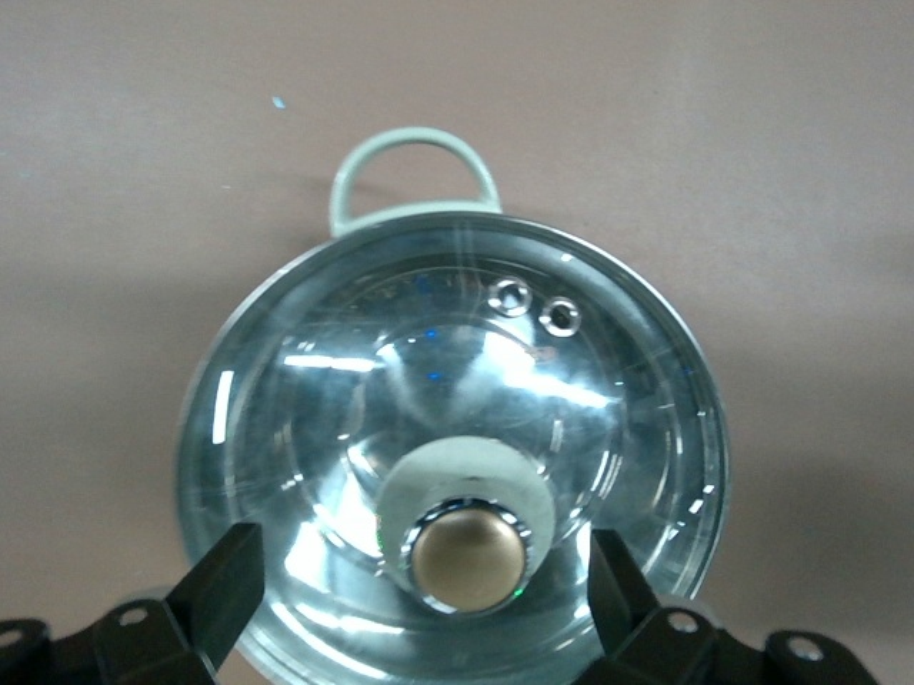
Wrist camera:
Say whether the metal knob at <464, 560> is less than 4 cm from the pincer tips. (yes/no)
yes

